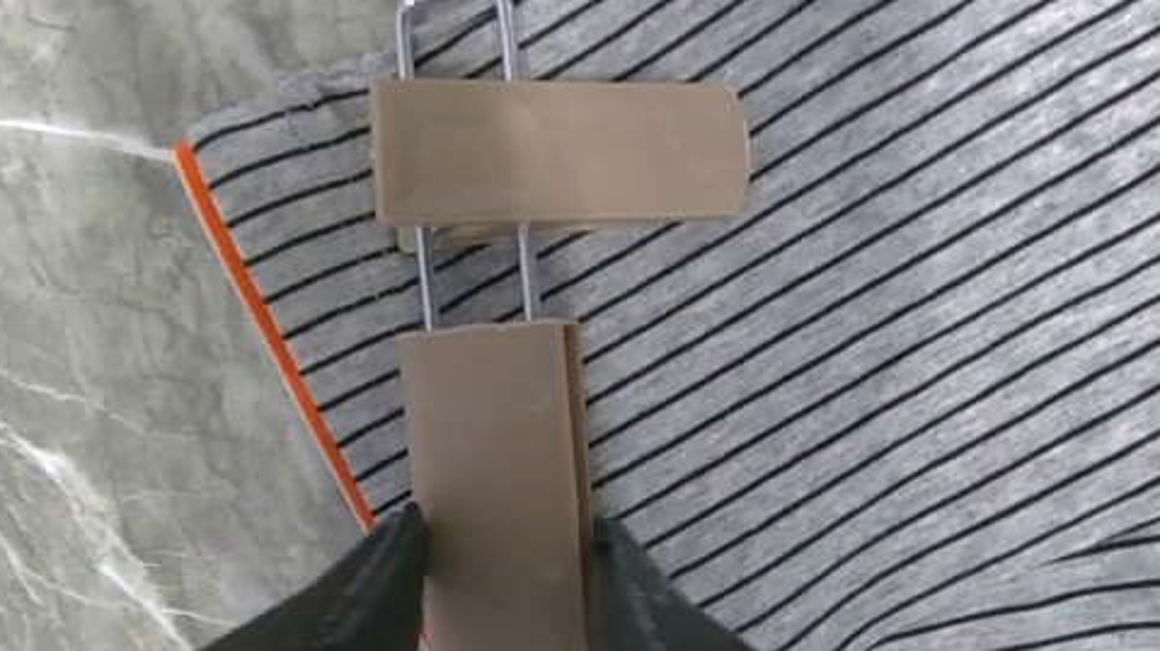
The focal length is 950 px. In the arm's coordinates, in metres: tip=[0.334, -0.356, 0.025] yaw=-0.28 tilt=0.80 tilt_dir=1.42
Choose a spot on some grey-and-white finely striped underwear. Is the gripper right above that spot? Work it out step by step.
Grey-and-white finely striped underwear: pixel (962, 419)
Where the gripper would land: (508, 539)
Offset right in the picture: about 0.070 m
Offset up in the picture: about 0.019 m
Picture right, in the arm's axes = (cos(yaw), sin(yaw)) = (cos(-0.28), sin(-0.28)) = (0.961, -0.276)
Picture up, in the arm's axes = (-sin(yaw), cos(yaw)) = (0.276, 0.961)
Move = offset right * picture right + offset up * picture up = 0.070 * (0.961, -0.276) + 0.019 * (0.276, 0.961) = (0.073, -0.001) m
New position = tip + move = (0.334, -0.356) + (0.073, -0.001) = (0.407, -0.357) m
Distance to move = sqrt(0.073^2 + (-0.001)^2) = 0.073 m
Lined up (within 0.02 m)? 0.073 >= 0.02, so no
